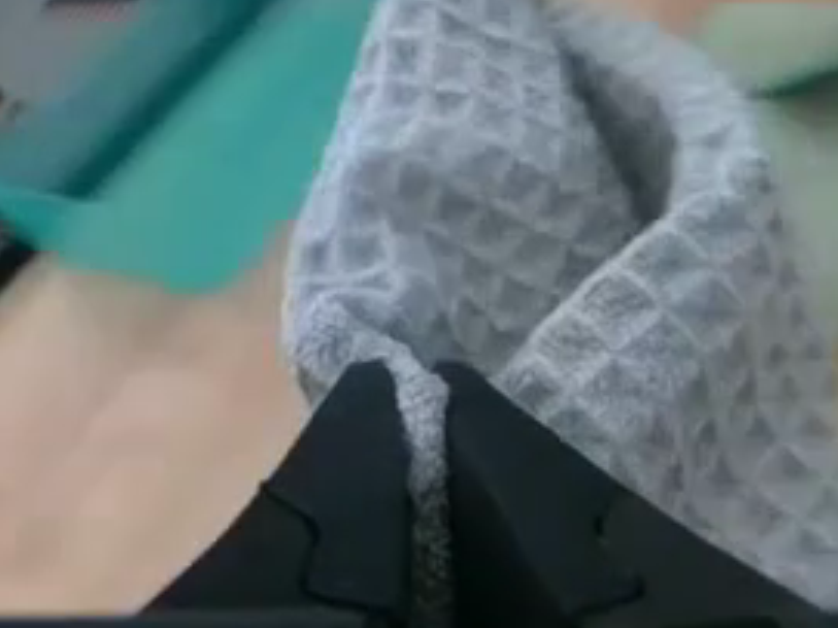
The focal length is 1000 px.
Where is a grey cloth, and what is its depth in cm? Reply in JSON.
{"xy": [542, 233], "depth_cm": 13.3}
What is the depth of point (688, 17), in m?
0.46
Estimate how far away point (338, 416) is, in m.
0.09
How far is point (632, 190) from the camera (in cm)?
14.0
